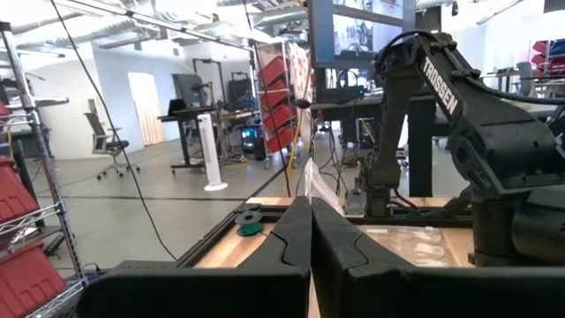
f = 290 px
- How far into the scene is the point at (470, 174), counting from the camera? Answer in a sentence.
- The range from the camera to the point at (470, 174) is 0.29 m.
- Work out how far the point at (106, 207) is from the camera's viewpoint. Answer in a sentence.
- As far as I can tell, the point at (106, 207) is 3.35 m from the camera.
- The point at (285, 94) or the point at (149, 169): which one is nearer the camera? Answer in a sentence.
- Weighing the point at (285, 94) against the point at (149, 169) for camera distance, the nearer is the point at (285, 94).
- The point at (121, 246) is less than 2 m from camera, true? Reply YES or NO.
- NO.
